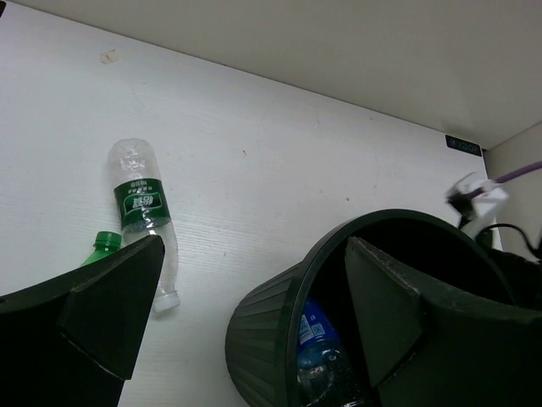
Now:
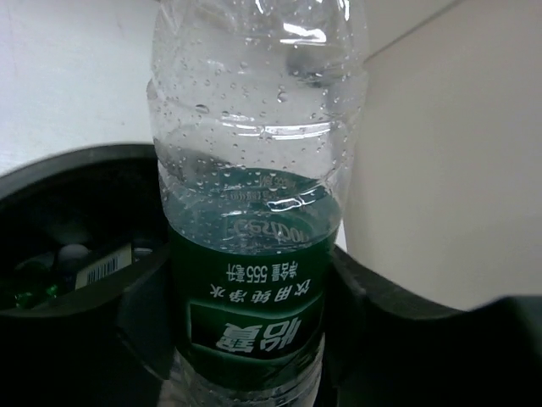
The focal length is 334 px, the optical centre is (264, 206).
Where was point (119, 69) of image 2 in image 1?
[318, 153]
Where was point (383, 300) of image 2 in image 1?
on the gripper
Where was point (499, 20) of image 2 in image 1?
out of view
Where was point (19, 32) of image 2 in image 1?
[263, 135]
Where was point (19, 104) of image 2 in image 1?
[261, 181]
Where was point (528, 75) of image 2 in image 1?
out of view
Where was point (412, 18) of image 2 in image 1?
out of view
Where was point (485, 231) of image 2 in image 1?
out of view
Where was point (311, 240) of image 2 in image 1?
moved
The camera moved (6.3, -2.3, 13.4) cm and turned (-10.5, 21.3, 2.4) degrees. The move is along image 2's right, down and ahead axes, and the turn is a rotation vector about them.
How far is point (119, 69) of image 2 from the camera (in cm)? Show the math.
In image 1: (318, 153)
Lens distortion: small
With the camera's turn undone = (318, 153) rotated by (10.5, -21.3, -2.4) degrees = (188, 86)
Disparity in x = 188 - 119 = 69 px
Pixels from centre = 188 - 264 = -76 px
Depth = (focal length × move right - pixels from centre × move ahead) / disparity = (334 × 6.3 - (-76) × 13.4) / 69 = (2104.2 - (-1018.4)) / 69 = 3122.6 / 69 = 45.3 cm
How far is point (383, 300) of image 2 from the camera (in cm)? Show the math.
In image 1: it moves with the camera, so can't triangulate
Depth by eye ≈ 7.7 cm
